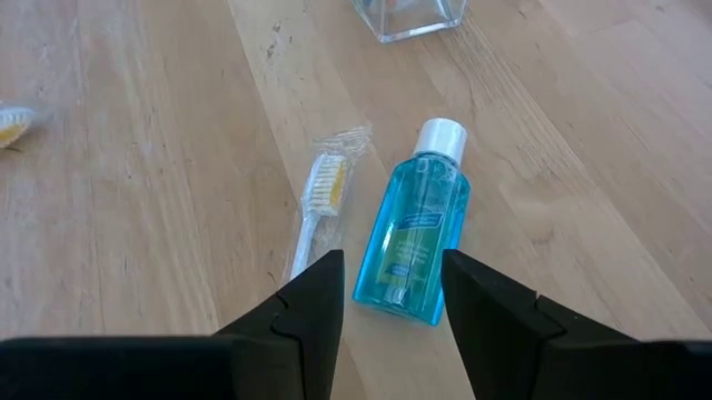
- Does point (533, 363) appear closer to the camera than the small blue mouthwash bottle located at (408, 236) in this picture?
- Yes.
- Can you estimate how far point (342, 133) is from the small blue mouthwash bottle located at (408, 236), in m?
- About 0.073 meters.
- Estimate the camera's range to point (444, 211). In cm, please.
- About 14.8 centimeters.
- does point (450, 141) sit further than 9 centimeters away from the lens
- Yes.
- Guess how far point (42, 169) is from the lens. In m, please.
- About 0.182 meters.
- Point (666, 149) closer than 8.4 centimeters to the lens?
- No.
